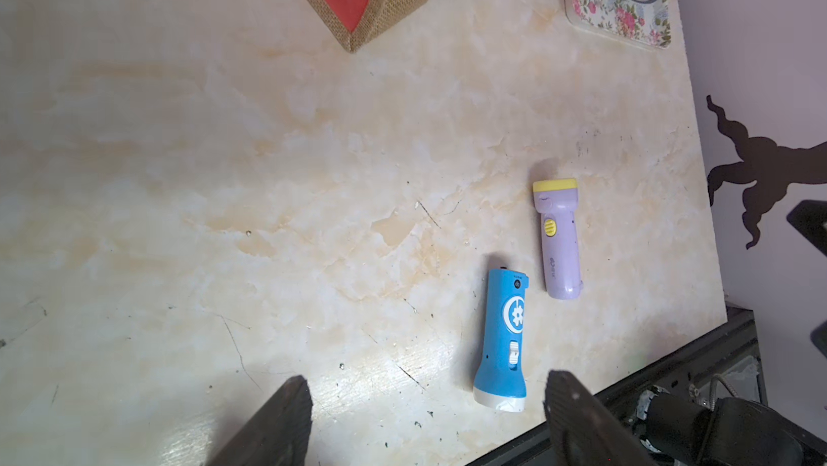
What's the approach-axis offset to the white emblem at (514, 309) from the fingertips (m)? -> 0.18 metres forward.
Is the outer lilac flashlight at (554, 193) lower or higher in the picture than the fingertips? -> The outer lilac flashlight at (554, 193) is higher in the picture.
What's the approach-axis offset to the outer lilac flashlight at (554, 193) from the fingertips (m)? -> 0.26 metres forward.
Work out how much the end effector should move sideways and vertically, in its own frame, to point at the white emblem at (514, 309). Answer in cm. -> The in-plane displacement from the gripper axis to the white emblem at (514, 309) amounts to 8 centimetres right and 14 centimetres down.
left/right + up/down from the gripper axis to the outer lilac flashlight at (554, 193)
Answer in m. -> The gripper should go 0.14 metres right and 0.06 metres down.
